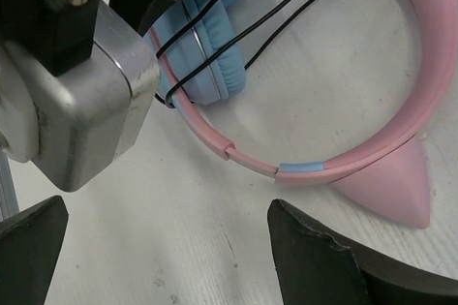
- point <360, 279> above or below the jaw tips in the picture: below
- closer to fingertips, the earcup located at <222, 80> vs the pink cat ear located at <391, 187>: earcup
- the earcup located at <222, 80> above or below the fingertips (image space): above
